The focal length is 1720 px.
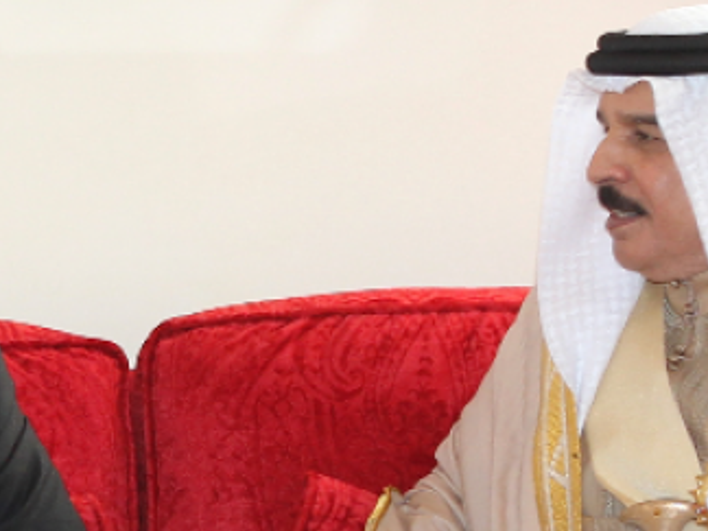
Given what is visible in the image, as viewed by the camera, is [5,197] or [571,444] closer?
[571,444]

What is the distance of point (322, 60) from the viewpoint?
12.6ft

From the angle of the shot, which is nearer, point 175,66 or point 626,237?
point 626,237

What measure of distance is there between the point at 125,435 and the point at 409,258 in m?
0.98

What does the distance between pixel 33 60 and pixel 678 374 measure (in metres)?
1.61

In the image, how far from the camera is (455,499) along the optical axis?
296cm

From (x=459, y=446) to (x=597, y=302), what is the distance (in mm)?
348

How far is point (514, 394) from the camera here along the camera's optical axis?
9.69ft

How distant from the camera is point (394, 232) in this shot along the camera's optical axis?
3.95 metres

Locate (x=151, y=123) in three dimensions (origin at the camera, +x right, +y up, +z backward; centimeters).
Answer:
(-44, 31, -377)

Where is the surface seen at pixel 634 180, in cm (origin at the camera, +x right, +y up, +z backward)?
(45, 14, -280)

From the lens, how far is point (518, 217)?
4.00 metres

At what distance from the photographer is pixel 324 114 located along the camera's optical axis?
387cm

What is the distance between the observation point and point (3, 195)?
146 inches

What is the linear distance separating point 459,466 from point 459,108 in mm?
1184

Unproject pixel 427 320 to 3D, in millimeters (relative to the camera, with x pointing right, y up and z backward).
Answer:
(138, -103, -3266)

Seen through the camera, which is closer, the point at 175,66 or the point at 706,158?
the point at 706,158

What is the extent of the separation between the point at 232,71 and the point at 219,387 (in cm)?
92

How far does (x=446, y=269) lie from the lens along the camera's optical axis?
399 cm

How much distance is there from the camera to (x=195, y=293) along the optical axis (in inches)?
152

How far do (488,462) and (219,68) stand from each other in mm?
1271
